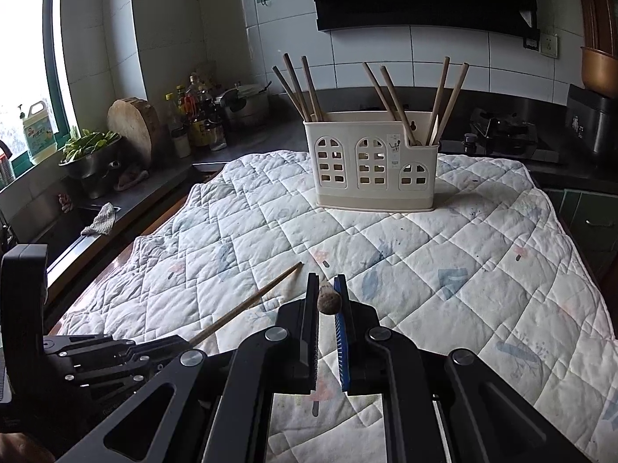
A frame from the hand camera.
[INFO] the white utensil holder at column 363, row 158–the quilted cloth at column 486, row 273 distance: 230 mm.
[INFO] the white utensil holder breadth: 187 mm.
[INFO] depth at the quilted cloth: 279 mm.
